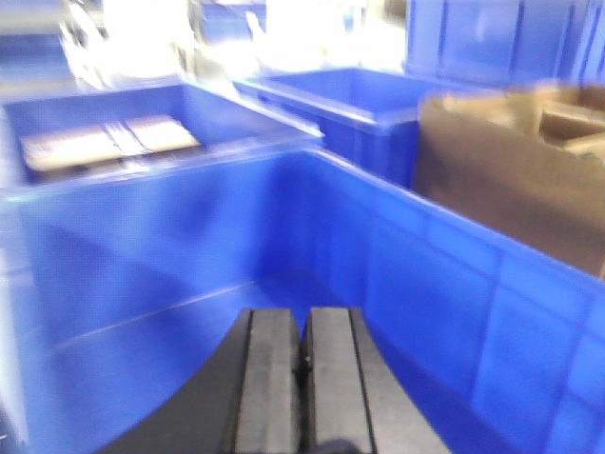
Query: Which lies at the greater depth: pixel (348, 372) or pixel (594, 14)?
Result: Pixel (594, 14)
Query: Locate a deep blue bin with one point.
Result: (455, 283)
